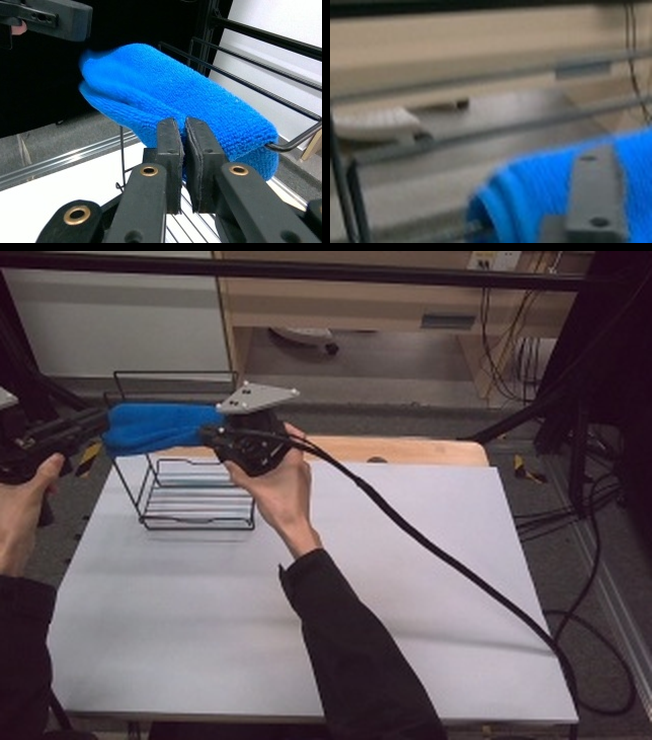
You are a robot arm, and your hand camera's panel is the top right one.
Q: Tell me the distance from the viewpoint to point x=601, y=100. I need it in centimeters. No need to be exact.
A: Approximately 205 cm
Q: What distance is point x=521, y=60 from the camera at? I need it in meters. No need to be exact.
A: Approximately 1.57 m
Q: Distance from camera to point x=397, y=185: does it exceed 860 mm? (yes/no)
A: Yes
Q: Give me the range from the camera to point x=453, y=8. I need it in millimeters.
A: Approximately 1049 mm
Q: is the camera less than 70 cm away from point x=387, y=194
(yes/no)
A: No
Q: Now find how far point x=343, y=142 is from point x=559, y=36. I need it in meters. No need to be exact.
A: Approximately 0.86 m
